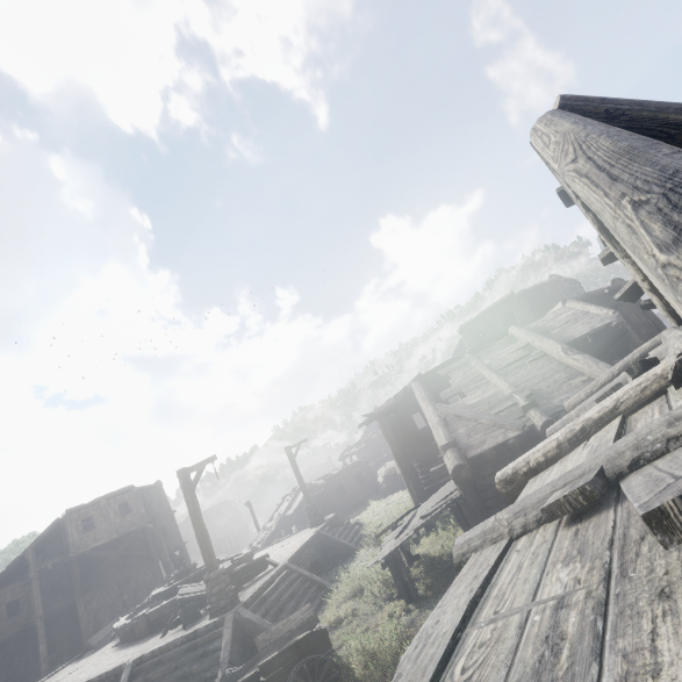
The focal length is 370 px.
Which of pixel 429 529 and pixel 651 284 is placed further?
pixel 429 529

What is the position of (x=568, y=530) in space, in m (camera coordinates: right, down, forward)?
(1.43, 1.19, 2.34)

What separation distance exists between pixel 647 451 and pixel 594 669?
1624mm

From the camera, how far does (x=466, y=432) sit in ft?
36.4

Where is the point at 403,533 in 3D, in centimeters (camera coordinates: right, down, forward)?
(184, 562, 1095)

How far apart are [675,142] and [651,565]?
15.8 feet

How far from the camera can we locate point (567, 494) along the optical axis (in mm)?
2405

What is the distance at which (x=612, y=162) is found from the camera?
205 centimetres

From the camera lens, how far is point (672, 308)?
640cm

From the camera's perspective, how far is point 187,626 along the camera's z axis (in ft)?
42.4

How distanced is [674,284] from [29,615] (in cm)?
4021

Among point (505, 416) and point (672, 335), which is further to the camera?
point (505, 416)

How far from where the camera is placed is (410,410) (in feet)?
73.9

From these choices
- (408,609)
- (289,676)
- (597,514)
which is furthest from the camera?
(408,609)

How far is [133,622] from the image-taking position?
49.3 ft

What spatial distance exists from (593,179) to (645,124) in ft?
10.1

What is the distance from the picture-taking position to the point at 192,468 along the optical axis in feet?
44.3

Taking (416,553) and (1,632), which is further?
(1,632)

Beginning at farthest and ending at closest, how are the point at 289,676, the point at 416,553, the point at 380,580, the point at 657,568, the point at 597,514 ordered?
the point at 416,553
the point at 380,580
the point at 289,676
the point at 597,514
the point at 657,568

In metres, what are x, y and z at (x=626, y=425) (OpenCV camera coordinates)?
(2.77, 0.82, 3.58)

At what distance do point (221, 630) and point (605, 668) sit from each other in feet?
42.9

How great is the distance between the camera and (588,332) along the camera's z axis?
12.4 m

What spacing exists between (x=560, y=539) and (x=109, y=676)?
15.7 metres
